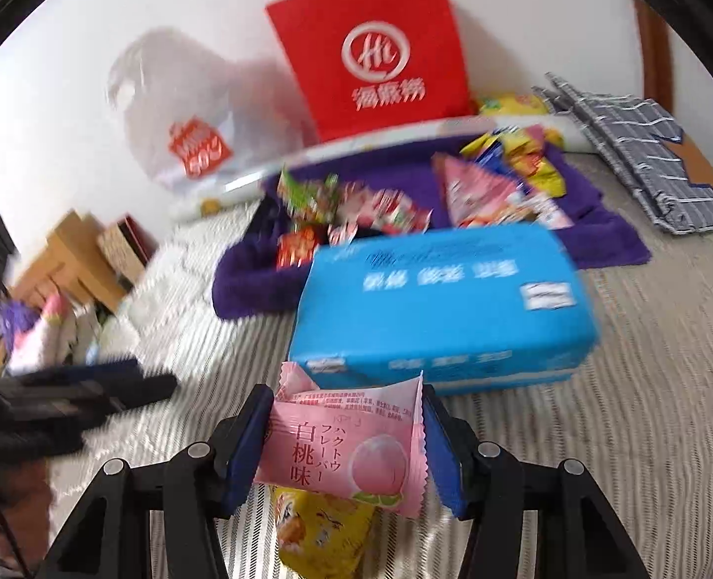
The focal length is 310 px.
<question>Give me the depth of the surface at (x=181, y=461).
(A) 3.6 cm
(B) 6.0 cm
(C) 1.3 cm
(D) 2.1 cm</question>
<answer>B</answer>
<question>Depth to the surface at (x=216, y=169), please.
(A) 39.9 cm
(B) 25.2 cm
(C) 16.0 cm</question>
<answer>A</answer>
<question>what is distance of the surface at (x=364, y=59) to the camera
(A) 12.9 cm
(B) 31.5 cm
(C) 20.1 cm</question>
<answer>B</answer>
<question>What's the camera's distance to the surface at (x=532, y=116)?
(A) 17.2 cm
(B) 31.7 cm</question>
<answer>B</answer>
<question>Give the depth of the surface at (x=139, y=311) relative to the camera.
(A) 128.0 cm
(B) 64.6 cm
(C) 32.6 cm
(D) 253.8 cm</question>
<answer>C</answer>
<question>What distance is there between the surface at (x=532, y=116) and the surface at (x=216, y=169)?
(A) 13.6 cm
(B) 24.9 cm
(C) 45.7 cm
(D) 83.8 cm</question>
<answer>C</answer>
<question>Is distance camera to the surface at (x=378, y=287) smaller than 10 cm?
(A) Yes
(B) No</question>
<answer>B</answer>
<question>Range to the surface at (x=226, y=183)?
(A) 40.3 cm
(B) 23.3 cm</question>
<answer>A</answer>
